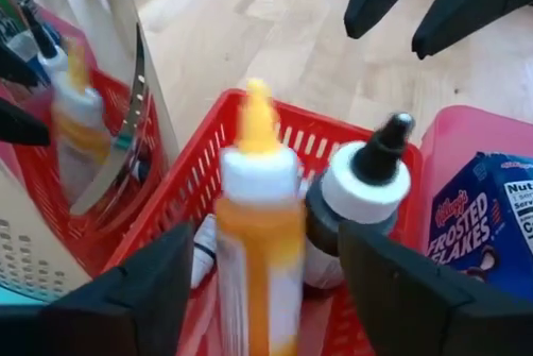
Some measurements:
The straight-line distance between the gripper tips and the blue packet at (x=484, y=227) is 11.0 centimetres.
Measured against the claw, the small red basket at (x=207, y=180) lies left.
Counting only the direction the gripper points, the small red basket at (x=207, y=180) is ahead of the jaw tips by 8.8 centimetres.
